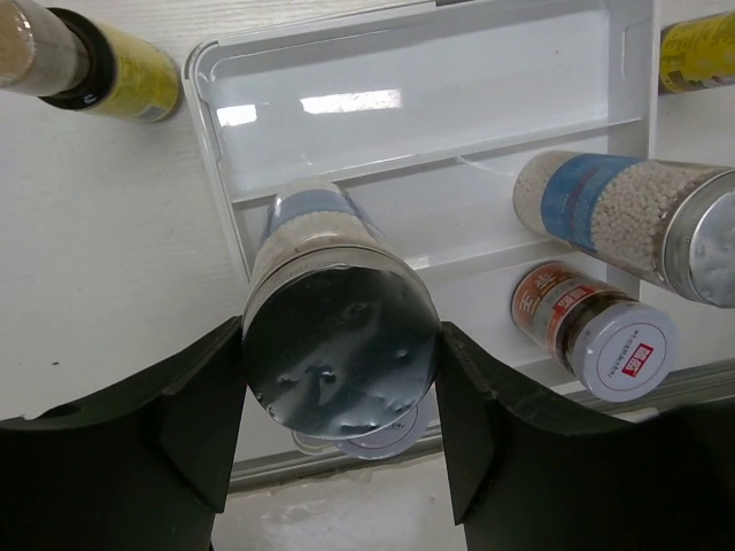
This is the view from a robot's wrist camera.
Give me the depth of the blue label at pixel (304,204). A rough figure will do.
8 inches.
distance from camera to the surface at (528,525)? A rough figure will do.
3 inches.
Estimate how far the surface at (35,161) lies from the blue label at pixel (304,204) in the physical scene. A rough figure will do.
8 inches.
How far is the surface at (20,133) from where the picture was taken? A rough figure will do.
11 inches.
The surface at (523,202) is less than 15 inches from camera, true? True or false?
True.
